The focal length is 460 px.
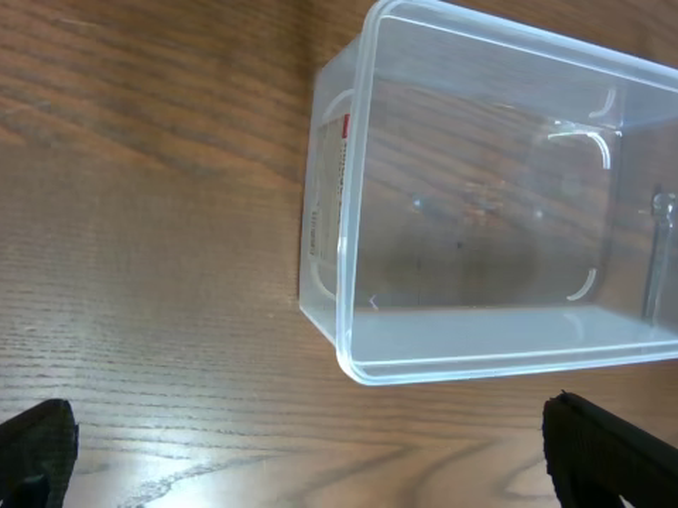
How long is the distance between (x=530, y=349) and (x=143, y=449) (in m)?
0.26

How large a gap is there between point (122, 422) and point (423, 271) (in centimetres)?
22.6

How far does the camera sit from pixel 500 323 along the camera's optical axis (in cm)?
36.1

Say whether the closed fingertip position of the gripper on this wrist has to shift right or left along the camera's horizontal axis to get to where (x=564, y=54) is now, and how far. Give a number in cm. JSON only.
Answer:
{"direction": "right", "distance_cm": 13.1}

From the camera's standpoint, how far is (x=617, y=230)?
0.43 meters

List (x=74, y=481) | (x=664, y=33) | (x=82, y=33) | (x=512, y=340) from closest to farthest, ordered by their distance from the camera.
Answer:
(x=82, y=33)
(x=74, y=481)
(x=512, y=340)
(x=664, y=33)

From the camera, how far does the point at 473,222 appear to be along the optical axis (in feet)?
1.18

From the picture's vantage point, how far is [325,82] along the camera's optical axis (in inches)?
11.52

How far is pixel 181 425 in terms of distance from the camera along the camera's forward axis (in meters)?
0.29

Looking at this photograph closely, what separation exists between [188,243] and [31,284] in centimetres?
8.6

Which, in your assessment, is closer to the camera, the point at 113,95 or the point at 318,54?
the point at 113,95

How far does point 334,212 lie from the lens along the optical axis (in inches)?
9.72

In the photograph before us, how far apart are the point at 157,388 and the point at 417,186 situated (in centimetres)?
22.2

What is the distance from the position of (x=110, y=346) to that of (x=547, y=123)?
0.36m

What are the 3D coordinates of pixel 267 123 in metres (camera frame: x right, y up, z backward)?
(-0.045, 0.082, -0.287)

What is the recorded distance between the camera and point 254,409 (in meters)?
0.31

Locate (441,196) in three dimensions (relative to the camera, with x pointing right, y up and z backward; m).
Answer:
(0.076, 0.043, -0.346)

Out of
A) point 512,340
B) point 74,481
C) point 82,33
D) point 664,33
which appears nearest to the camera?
point 82,33

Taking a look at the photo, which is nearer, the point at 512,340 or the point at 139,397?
the point at 139,397

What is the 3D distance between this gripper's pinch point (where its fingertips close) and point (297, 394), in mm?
233

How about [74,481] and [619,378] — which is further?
[619,378]

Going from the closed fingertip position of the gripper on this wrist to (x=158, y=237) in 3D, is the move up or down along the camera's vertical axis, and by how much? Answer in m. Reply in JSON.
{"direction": "up", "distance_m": 0.044}

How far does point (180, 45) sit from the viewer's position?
0.857 ft

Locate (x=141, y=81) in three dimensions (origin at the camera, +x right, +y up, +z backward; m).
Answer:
(-0.112, 0.098, -0.255)

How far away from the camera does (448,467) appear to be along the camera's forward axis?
37.9 cm

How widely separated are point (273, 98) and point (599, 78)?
205 millimetres

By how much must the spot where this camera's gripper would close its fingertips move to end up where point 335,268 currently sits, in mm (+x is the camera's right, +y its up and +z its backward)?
(2, 27, -120)
